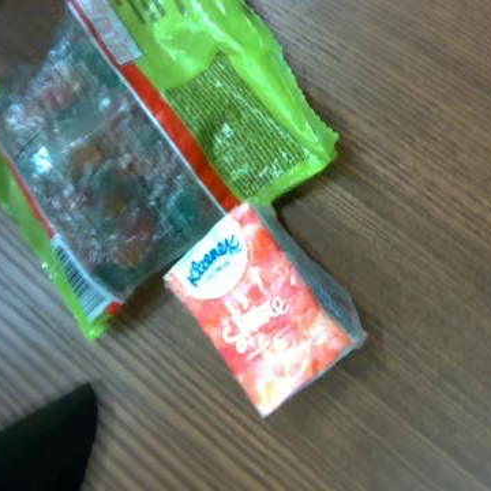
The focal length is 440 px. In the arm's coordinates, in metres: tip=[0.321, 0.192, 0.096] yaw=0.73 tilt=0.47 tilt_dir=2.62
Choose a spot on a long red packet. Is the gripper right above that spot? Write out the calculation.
Long red packet: pixel (274, 313)
Going straight down, the gripper lands at: (340, 339)
Error right in the image: about -0.025 m
Error up in the image: about 0.009 m
Image right, in the arm's axes = (cos(yaw), sin(yaw)) = (cos(0.73), sin(0.73)) = (0.745, 0.667)
Image up, in the arm's axes = (-sin(yaw), cos(yaw)) = (-0.667, 0.745)
Move = error right * image right + error up * image up = -0.025 * (0.745, 0.667) + 0.009 * (-0.667, 0.745) = (-0.025, -0.010) m
Target = tip + move = (0.321, 0.192) + (-0.025, -0.010) = (0.296, 0.182) m
Distance to move = sqrt((-0.025)^2 + (-0.010)^2) = 0.027 m
Lined up (within 0.02 m)? 0.027 >= 0.02, so no
